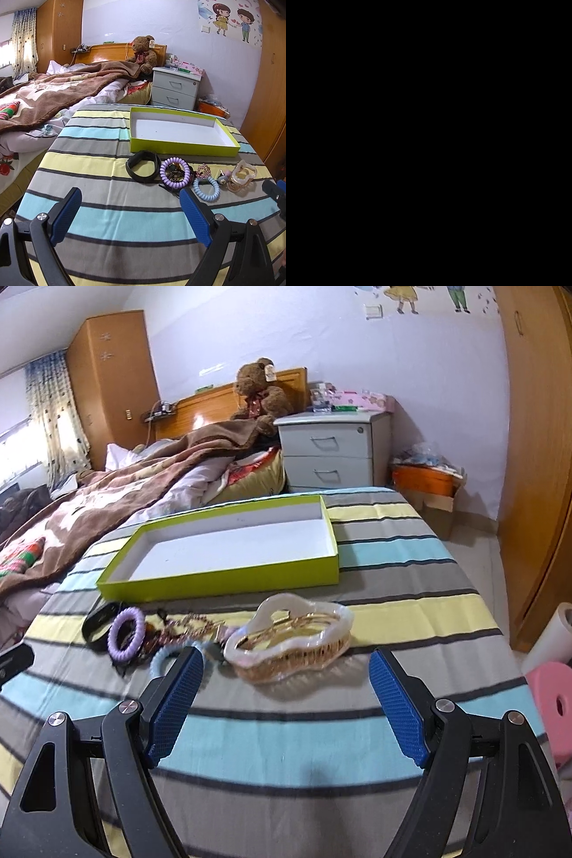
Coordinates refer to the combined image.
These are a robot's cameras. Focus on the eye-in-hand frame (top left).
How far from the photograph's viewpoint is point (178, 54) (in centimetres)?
124.6

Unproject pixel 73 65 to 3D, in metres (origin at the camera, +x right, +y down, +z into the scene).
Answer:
(-0.977, -1.170, 1.562)

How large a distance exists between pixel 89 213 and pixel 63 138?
0.201m

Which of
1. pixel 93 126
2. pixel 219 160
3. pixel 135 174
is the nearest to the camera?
pixel 135 174

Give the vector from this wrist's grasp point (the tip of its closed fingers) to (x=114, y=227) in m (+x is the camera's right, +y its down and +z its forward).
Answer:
(-0.023, 0.066, 0.019)

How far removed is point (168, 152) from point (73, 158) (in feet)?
0.621

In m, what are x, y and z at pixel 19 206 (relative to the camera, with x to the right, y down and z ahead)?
(-0.194, 0.099, 0.129)

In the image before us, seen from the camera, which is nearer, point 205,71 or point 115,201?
point 115,201

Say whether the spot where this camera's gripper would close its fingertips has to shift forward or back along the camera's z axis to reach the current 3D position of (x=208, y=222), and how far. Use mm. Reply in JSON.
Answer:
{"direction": "back", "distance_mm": 61}

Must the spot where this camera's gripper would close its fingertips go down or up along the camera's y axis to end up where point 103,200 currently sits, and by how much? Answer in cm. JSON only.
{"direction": "down", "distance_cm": 4.0}

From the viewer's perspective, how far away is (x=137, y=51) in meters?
1.113

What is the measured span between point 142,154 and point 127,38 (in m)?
1.806

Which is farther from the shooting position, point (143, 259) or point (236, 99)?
point (236, 99)

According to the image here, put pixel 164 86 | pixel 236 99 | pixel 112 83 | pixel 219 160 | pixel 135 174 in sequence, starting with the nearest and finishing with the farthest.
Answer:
pixel 135 174, pixel 219 160, pixel 112 83, pixel 164 86, pixel 236 99

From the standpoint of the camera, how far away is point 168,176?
0.222m

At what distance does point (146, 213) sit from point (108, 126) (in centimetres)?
23.4

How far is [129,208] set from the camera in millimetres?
173

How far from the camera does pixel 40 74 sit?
1.322m

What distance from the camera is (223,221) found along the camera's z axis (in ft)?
0.213

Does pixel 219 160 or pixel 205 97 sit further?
pixel 205 97

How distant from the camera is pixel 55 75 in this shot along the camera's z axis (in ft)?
3.716

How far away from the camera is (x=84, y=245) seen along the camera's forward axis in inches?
4.64

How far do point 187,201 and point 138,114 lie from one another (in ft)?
1.014

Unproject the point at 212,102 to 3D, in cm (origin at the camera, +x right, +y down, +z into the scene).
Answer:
(73.0, -43.2, 124.4)

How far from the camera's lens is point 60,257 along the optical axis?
0.095m

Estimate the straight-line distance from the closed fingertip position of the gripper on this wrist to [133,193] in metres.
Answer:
0.074

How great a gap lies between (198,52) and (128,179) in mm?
1530
